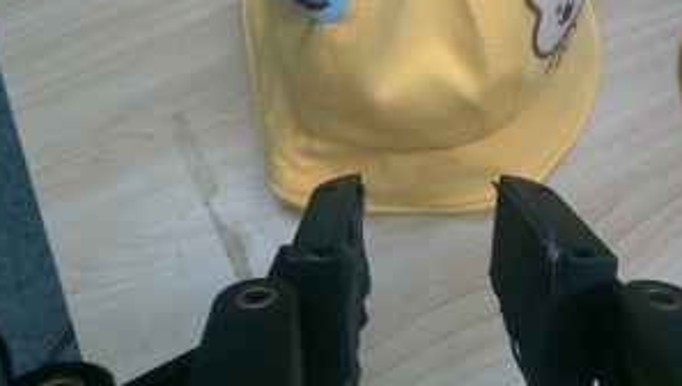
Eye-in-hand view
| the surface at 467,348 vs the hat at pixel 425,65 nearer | the hat at pixel 425,65 |
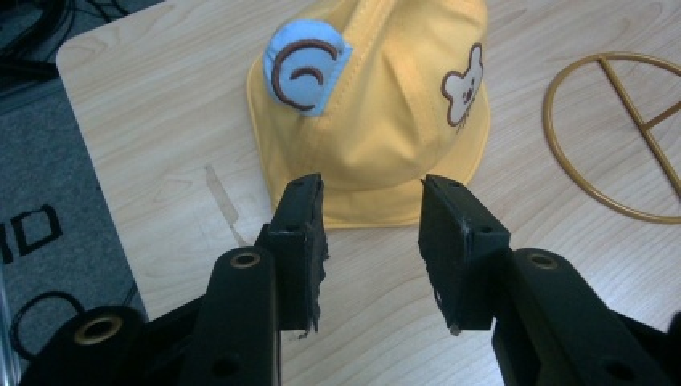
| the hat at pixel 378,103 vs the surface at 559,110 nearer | the hat at pixel 378,103 |
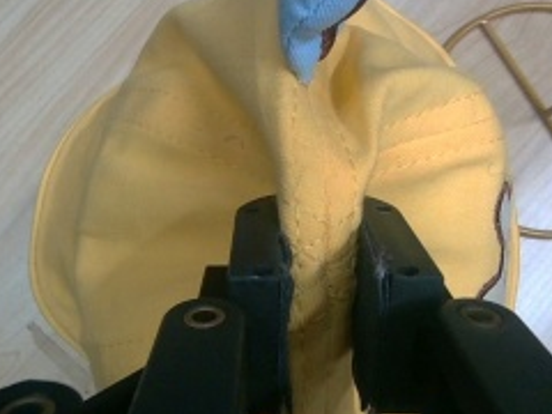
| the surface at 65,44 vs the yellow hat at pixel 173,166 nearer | the yellow hat at pixel 173,166 |
